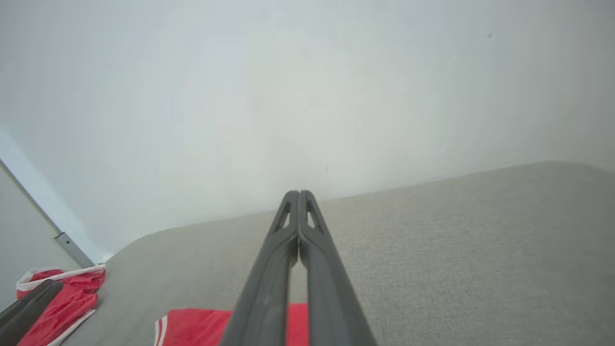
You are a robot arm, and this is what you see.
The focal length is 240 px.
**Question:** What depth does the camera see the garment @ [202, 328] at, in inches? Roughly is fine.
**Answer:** 10

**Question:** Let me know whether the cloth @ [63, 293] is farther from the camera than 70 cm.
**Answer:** No.

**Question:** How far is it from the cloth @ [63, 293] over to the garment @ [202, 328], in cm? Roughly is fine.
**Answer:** 40

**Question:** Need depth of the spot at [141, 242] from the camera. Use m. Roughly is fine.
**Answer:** 0.59

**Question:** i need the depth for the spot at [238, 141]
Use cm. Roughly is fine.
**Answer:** 61

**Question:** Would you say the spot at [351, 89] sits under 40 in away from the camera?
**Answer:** Yes.

